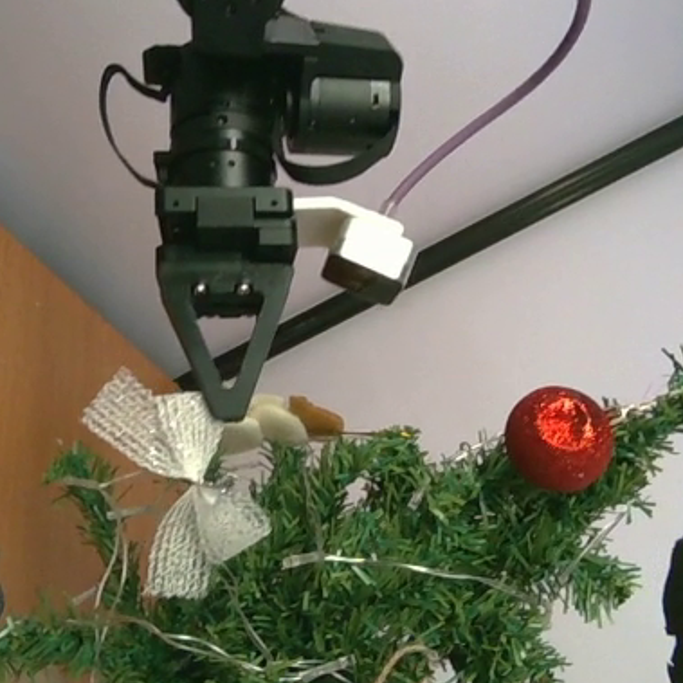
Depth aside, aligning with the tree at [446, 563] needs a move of 5.2 centimeters right and 18.9 centimeters down.
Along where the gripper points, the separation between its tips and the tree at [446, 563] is 16.6 centimeters.
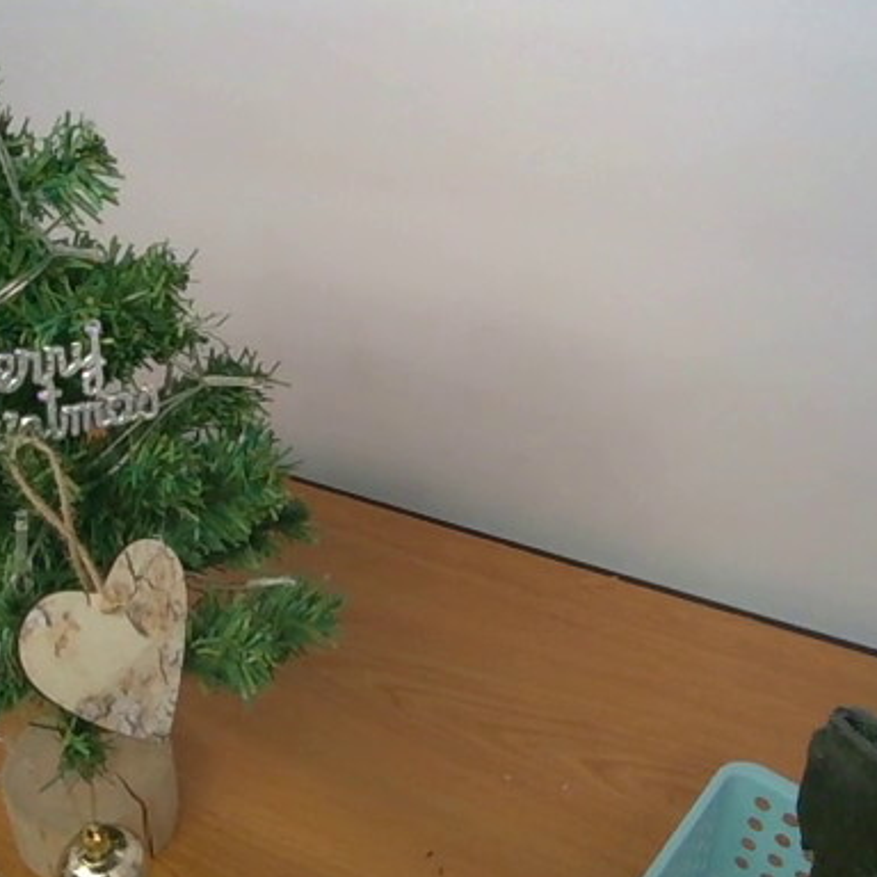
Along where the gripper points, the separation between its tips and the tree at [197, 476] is 24.2 centimeters.
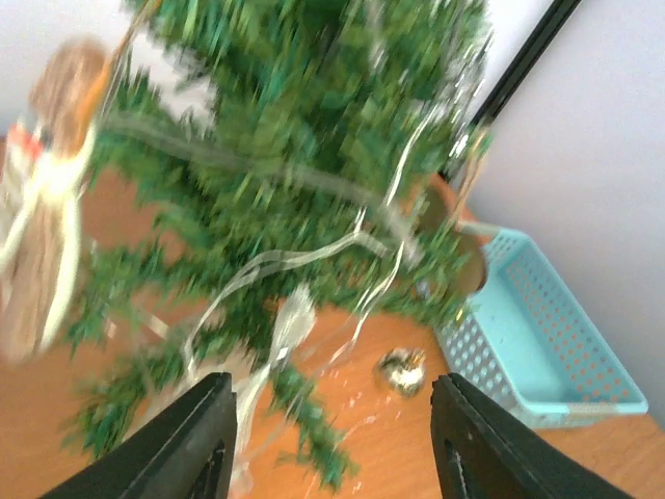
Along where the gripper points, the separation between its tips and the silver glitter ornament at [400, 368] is 15.7 centimeters.
